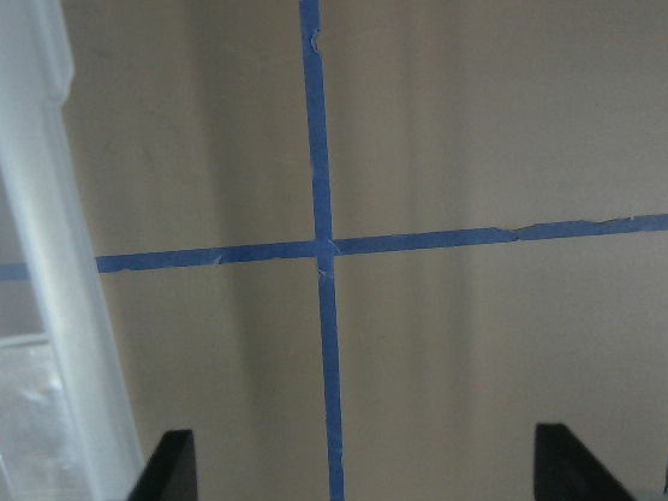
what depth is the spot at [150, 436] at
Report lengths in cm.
Depth: 35.5 cm.
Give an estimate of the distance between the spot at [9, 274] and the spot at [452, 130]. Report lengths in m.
~0.263 m
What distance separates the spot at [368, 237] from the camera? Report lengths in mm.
327 mm, roughly.
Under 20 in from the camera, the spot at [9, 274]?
yep
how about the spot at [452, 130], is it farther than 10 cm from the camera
yep
